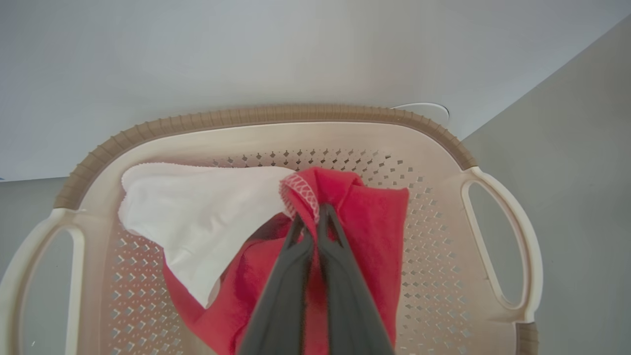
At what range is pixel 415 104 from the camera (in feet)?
0.885

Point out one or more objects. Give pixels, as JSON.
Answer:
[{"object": "cream basket", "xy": [270, 113]}]

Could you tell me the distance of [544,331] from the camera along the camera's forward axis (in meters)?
0.361
